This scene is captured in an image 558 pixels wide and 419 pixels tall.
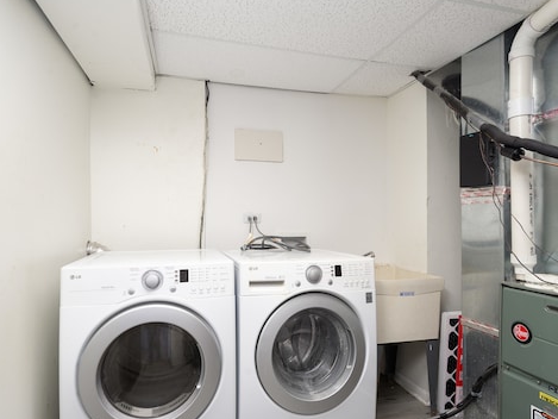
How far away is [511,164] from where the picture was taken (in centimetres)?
159

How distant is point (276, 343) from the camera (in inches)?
58.1

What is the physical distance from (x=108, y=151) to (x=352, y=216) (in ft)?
5.63

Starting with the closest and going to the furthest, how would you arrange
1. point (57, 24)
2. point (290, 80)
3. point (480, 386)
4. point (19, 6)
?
1. point (19, 6)
2. point (57, 24)
3. point (480, 386)
4. point (290, 80)

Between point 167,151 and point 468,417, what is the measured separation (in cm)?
232

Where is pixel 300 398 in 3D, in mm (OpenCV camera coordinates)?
(93, 827, 1395)

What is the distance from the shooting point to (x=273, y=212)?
228cm

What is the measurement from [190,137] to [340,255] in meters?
1.23

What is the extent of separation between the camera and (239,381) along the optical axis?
4.42 feet

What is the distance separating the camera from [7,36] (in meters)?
1.06

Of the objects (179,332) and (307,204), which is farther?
(307,204)

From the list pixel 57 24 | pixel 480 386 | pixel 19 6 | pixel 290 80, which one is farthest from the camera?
pixel 290 80

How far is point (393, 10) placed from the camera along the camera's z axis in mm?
1439

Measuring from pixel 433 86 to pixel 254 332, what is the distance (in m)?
1.71

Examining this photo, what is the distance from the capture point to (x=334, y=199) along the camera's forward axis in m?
2.40

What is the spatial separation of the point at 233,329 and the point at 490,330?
1.30 meters

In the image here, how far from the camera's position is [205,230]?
215cm

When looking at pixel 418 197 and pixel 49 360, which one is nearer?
pixel 49 360

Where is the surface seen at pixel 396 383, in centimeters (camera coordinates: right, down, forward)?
(85, 126, 231)

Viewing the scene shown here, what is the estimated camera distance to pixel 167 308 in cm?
124

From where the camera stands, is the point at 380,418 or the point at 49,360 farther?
the point at 380,418

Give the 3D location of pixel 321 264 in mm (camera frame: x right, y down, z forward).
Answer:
(195, 255, 1477)

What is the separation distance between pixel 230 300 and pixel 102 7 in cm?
125
